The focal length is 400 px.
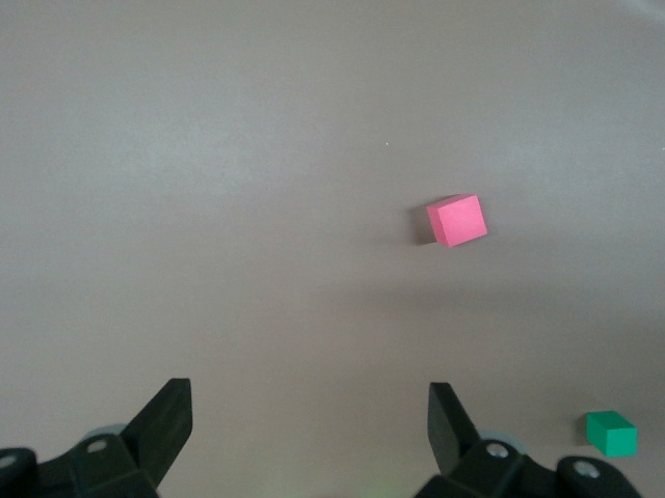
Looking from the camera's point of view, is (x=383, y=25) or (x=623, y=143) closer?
(x=383, y=25)

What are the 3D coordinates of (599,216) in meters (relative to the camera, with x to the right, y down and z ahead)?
(0.421, -0.059, 0.638)

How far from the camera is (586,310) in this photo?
663 millimetres

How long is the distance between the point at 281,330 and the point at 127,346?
0.251m

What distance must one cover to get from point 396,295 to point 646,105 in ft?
1.582

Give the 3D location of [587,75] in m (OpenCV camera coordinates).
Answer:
(0.381, -0.270, 0.603)

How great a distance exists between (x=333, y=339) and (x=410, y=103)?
38.9 cm

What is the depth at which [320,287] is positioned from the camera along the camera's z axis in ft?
2.112

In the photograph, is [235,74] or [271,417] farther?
[271,417]

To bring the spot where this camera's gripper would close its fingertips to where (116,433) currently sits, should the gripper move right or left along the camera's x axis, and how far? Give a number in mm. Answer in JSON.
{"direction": "left", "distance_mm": 54}

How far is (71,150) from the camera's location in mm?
598

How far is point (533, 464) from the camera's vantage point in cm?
10.5

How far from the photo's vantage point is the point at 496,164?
0.620m

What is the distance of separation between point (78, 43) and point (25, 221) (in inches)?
10.93

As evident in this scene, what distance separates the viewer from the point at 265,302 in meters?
0.645

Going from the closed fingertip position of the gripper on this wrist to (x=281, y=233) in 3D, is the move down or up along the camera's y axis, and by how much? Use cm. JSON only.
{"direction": "up", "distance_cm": 9.3}

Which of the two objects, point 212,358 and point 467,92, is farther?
point 212,358

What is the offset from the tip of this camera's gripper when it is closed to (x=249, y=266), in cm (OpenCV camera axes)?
(-12.5, -4.2, 47.0)

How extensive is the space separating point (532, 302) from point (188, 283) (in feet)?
1.828

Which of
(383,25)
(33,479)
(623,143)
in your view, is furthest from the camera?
(623,143)

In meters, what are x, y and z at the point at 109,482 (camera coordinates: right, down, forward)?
(-0.048, 0.049, 0.085)

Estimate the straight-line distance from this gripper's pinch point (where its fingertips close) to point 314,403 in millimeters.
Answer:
545

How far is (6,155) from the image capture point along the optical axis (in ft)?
1.952

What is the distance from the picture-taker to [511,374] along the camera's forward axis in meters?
0.677

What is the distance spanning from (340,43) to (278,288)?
1.252 ft

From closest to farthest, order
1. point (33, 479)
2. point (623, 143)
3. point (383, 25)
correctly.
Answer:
1. point (33, 479)
2. point (383, 25)
3. point (623, 143)

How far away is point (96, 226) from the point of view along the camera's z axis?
2.024ft
